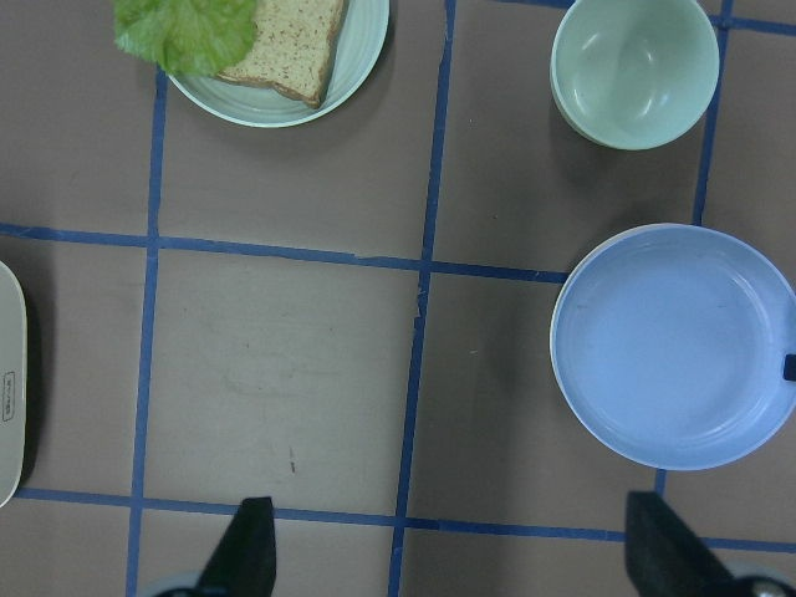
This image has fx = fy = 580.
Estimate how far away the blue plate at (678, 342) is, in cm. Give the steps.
Physical size ≈ 21.2 cm
Edges: (672, 224), (672, 470)
Apparent size = 470 - 224 = 246 px
Distance = focal length × physical size / apparent size = 580 × 21.2 / 246 = 50.0 cm
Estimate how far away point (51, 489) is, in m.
0.52
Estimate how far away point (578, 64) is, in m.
0.50
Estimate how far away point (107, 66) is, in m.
0.49
